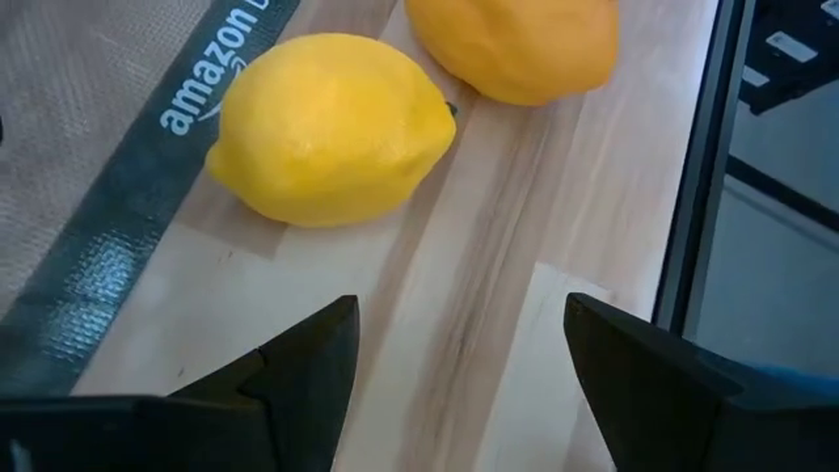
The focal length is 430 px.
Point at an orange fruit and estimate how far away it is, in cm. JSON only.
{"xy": [517, 47], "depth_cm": 13.2}
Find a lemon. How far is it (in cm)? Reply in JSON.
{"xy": [328, 125], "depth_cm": 10.3}
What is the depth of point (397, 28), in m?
0.164
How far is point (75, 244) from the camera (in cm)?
12.5
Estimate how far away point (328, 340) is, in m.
0.081
